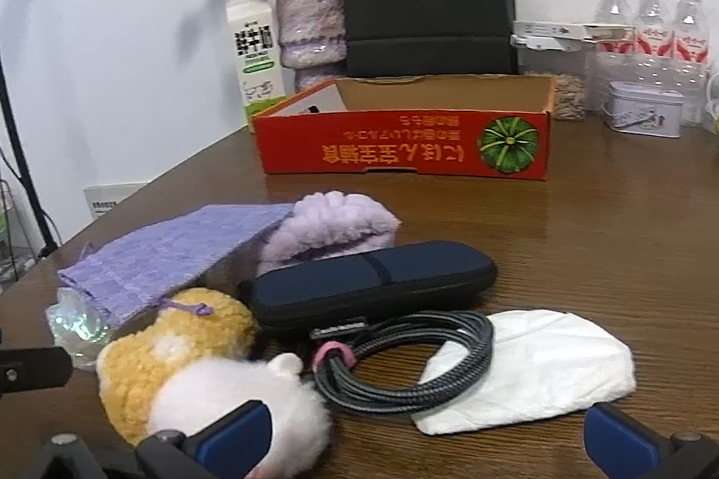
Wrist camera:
Q: Find the distance between the fluffy lilac cloth located at (329,224) and the camera. Measure in inches. Answer in a sentence.
A: From the viewpoint of this photo, the fluffy lilac cloth located at (329,224) is 11.7 inches away.
Q: Measure the navy case for me, longest side. Measure in inches. Answer in a sentence.
A: The span of the navy case along its longest direction is 5.4 inches.
Q: Guess how far the red cardboard box is from the lens. Measure in inches. Answer in a sentence.
A: The distance from the camera to the red cardboard box is 17.3 inches.
